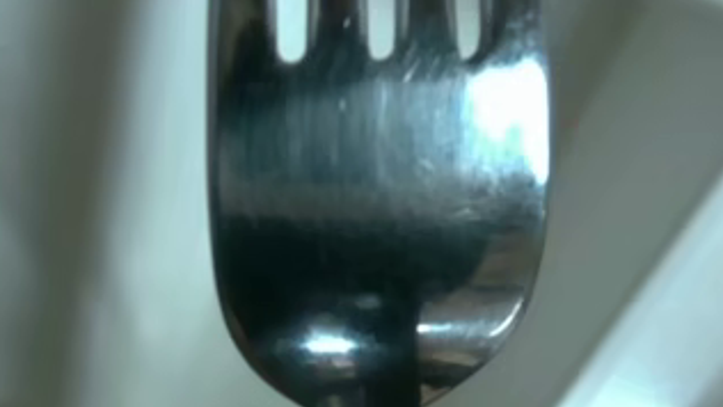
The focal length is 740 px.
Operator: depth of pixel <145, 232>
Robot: 20.0 cm
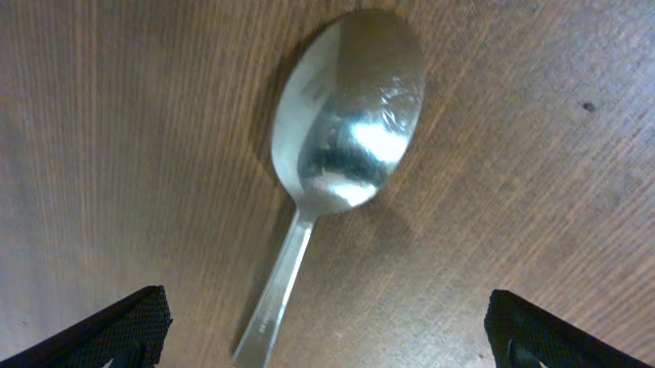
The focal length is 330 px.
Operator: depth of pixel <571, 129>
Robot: 9.7 cm
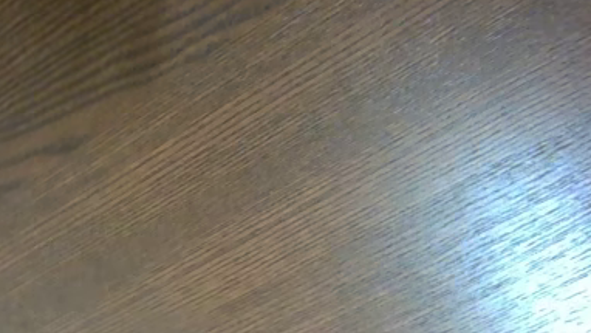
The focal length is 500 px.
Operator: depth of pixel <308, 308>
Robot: 23.6 cm
